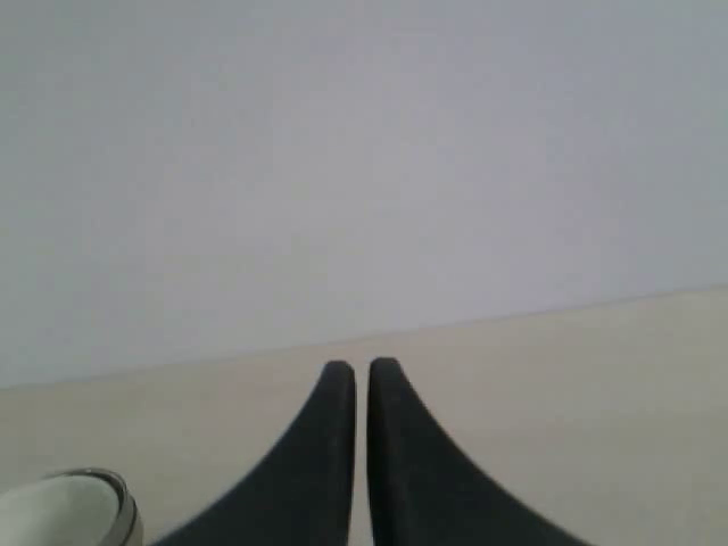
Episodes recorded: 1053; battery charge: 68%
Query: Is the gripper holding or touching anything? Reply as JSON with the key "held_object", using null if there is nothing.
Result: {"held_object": null}
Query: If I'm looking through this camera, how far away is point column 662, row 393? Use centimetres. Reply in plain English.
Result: The range from the camera to point column 662, row 393 is 49.5 cm.
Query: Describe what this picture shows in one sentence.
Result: Two dark gripper fingers reach over a pale beige surface in front of a plain light-grey background, with a rounded whitish object with a dark rim partly visible at the lower left.
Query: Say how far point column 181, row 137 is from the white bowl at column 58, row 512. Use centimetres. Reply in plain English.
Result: The white bowl at column 58, row 512 lies at a distance from point column 181, row 137 of about 41.4 cm.
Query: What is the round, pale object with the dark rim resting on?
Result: It is resting on a light beige surface.
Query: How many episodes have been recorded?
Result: 1053 episodes have been recorded.
